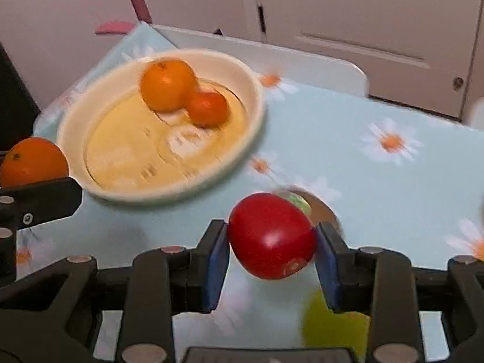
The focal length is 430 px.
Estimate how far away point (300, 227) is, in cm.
13.4
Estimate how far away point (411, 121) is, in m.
0.38
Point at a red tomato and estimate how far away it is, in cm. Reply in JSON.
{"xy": [272, 236], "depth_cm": 13.0}
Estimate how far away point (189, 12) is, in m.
1.29
